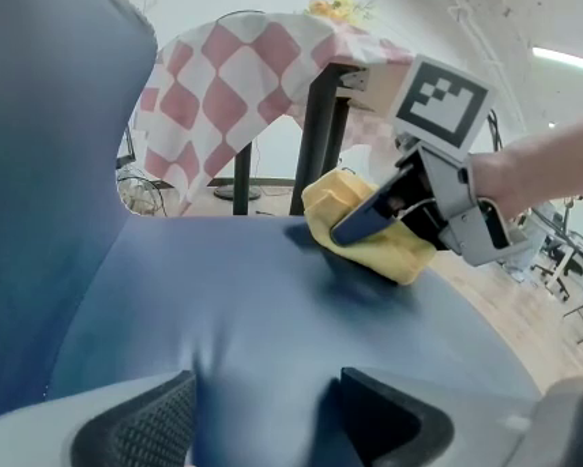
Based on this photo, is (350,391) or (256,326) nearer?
(350,391)

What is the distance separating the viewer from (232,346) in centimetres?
11.1

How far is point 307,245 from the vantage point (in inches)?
9.53

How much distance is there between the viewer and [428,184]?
0.504 feet

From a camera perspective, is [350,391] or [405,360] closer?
[350,391]

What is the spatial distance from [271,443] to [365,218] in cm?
18.5

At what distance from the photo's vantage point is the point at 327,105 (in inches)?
21.93

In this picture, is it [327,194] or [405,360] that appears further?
[327,194]

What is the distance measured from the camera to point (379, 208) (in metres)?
0.180

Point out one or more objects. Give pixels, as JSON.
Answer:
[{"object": "red-and-white checked tablecloth", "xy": [229, 78]}]

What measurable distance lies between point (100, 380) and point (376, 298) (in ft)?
0.719

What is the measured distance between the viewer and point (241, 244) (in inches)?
8.57

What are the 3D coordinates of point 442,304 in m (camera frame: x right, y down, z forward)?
(0.166, 0.070, 0.190)

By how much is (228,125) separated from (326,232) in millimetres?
274

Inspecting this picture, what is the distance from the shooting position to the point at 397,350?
0.130 metres

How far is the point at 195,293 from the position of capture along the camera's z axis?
14.3cm

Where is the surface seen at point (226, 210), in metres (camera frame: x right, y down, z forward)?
(-0.458, -0.174, 1.435)

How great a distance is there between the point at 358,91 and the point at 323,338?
0.869 meters
